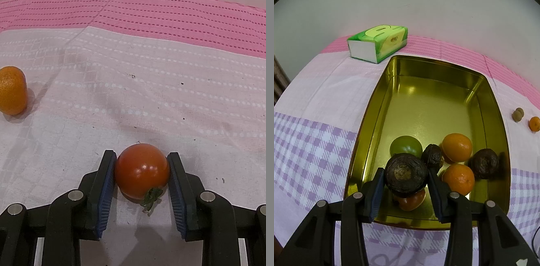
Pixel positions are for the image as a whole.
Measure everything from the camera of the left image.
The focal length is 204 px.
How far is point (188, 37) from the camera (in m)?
0.227
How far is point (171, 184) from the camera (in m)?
0.099
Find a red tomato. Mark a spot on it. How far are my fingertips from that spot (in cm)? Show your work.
Where the fingertips would meet: at (141, 160), depth ~ 12.9 cm
Red tomato: at (142, 170), depth ~ 9.8 cm
Ahead = object depth - fingertip depth = 9.8 - 12.9 = -3.1 cm
Right of the fingertips ~ 0.0 cm
Down from the fingertips ~ -0.3 cm
Total distance = sqrt(ahead**2 + right**2 + down**2) = sqrt((-3.1)**2 + 0.0**2 + (-0.3)**2) = 3.1 cm
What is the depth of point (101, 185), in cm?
8.7
